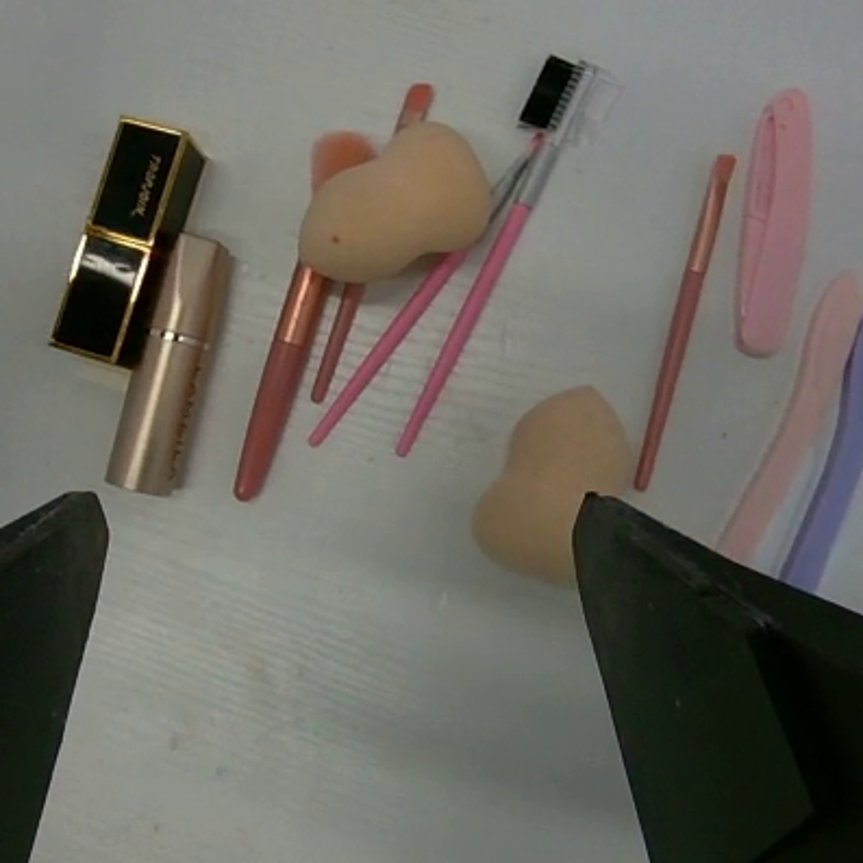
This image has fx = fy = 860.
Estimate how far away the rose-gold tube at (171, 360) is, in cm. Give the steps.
Actual size: about 7.7 cm
Endpoints: (140, 490), (202, 239)
Size in the image = sqrt((202 - 140)^2 + (490 - 239)^2) = 259 px
Depth = focal length * actual size / size in the image = 860 * 7.7 / 259 = 25.6 cm
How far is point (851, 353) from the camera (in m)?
0.247
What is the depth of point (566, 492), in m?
0.224
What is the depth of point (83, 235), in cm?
25.7
